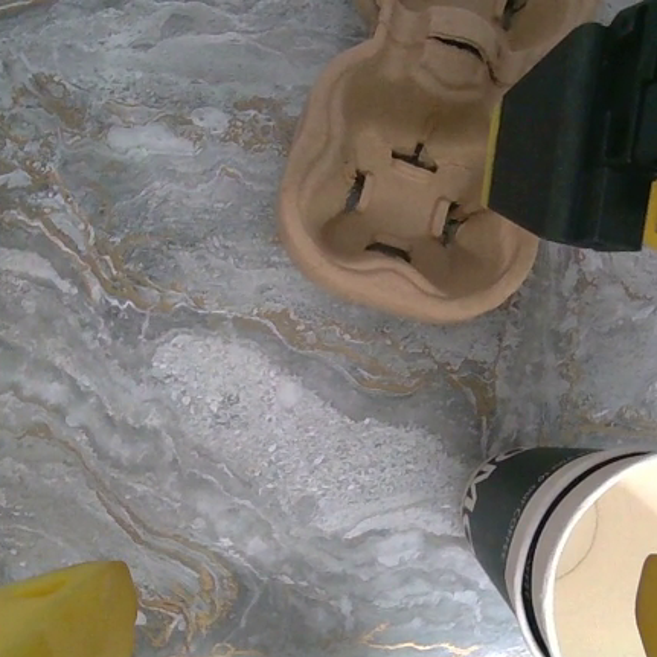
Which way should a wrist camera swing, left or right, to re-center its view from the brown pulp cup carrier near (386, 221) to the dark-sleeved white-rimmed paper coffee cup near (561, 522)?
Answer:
Right
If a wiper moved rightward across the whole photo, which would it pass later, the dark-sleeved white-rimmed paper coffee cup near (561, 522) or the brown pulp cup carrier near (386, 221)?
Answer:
The dark-sleeved white-rimmed paper coffee cup
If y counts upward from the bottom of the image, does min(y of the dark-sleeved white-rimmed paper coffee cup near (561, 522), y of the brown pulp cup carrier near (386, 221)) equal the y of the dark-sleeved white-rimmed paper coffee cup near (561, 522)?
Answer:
Yes
